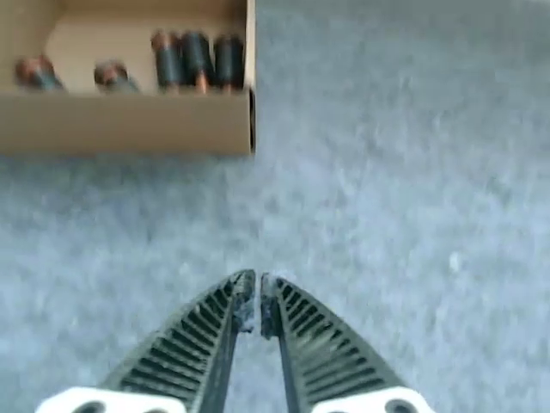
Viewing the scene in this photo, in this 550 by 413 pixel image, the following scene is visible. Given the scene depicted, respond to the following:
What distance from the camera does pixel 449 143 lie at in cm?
24.2

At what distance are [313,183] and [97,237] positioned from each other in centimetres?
11.4

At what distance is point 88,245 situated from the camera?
0.19 m

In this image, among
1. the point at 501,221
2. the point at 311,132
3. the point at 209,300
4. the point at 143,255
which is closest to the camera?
the point at 209,300

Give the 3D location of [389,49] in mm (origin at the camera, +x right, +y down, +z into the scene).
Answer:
(79, -118, 293)

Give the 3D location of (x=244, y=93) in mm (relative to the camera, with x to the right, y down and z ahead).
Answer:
(-19, -55, 187)

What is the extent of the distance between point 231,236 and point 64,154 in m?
0.11

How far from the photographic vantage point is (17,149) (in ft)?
0.69

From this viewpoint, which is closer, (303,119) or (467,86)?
(303,119)

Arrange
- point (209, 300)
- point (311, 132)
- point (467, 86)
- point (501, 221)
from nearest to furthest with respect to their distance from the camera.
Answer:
point (209, 300)
point (501, 221)
point (311, 132)
point (467, 86)

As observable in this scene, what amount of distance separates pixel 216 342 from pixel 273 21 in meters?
0.28

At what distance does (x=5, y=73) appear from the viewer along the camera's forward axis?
239 mm

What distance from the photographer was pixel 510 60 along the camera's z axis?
29.7cm

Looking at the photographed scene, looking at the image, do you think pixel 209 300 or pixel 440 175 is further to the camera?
pixel 440 175

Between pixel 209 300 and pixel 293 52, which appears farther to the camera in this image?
pixel 293 52

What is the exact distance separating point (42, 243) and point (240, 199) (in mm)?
97

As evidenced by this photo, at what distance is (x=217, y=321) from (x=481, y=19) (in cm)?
34.7

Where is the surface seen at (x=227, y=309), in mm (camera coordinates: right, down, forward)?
(-16, 28, 106)

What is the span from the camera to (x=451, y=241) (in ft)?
0.66

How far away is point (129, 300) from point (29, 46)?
19.4 cm

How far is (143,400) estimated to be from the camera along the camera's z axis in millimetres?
71

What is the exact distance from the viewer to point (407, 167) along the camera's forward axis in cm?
22.8

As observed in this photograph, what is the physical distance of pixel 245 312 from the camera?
110mm
